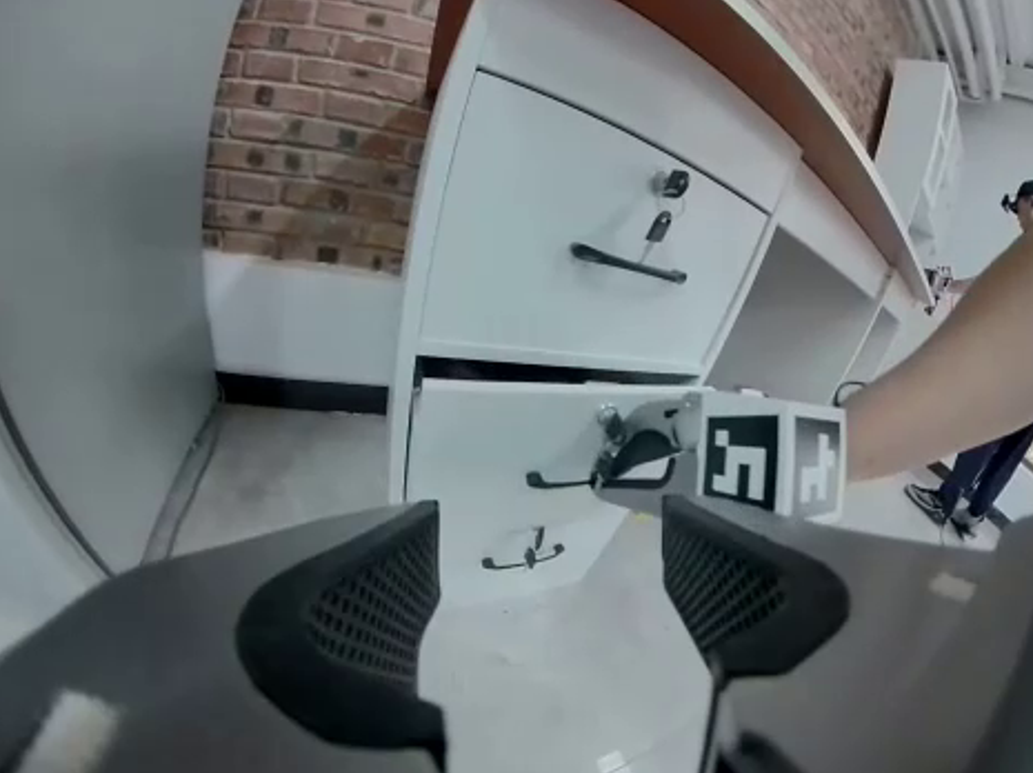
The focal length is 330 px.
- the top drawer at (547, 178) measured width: 18.5 cm
